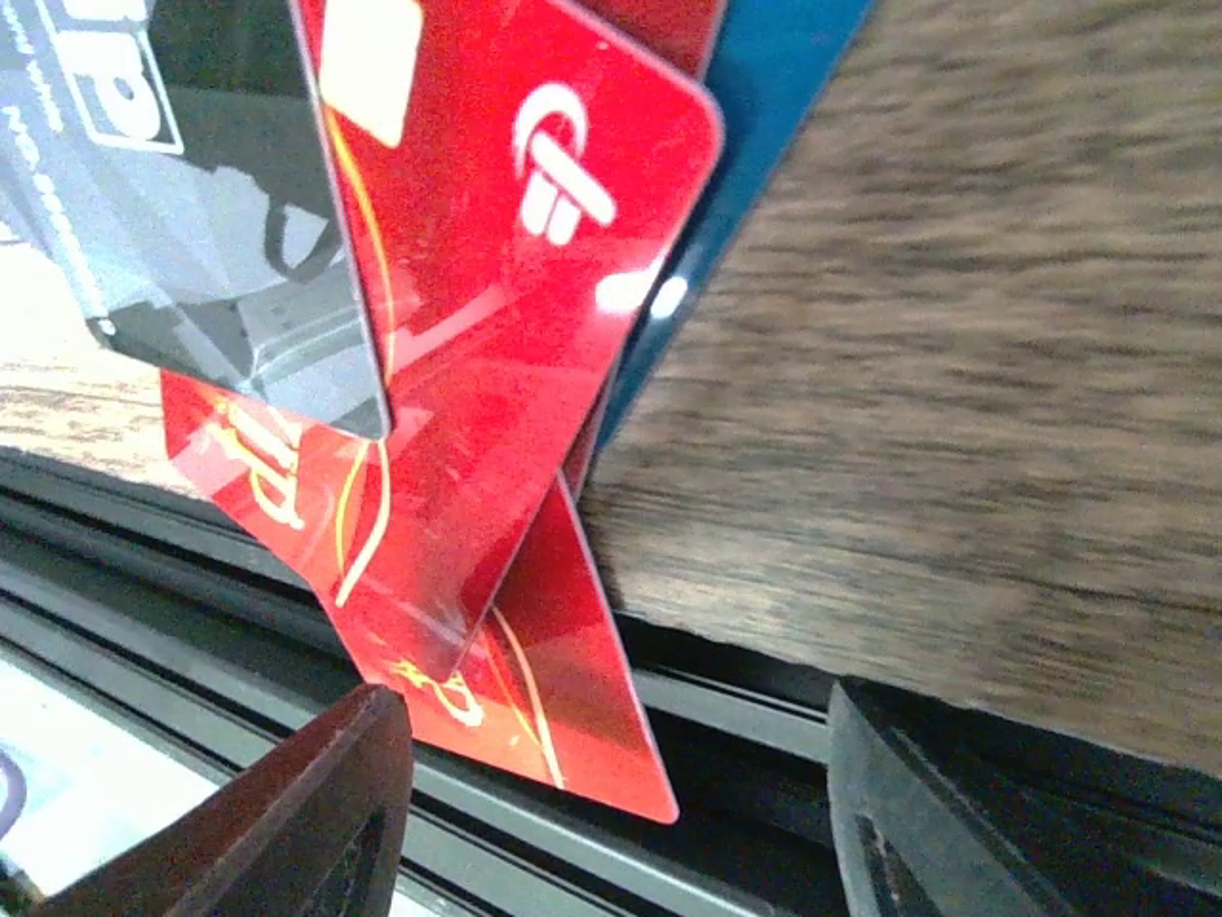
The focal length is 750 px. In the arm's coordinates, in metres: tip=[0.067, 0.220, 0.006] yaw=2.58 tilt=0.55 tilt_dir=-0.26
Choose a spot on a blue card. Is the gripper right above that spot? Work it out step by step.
Blue card: at (778, 52)
Where the gripper would land: (619, 727)
Offset right in the image: about 0.013 m
Offset up in the image: about 0.078 m
Image right, in the arm's axes = (cos(yaw), sin(yaw)) = (cos(2.58), sin(2.58)) = (-0.846, 0.533)
Image up, in the arm's axes = (-sin(yaw), cos(yaw)) = (-0.533, -0.846)
Move = offset right * image right + offset up * image up = 0.013 * (-0.846, 0.533) + 0.078 * (-0.533, -0.846) = (-0.053, -0.059) m
Target = tip + move = (0.067, 0.220) + (-0.053, -0.059) = (0.014, 0.161) m
Distance to move = sqrt((-0.053)^2 + (-0.059)^2) = 0.079 m
Lined up (within 0.02 m)? 0.079 >= 0.02, so no
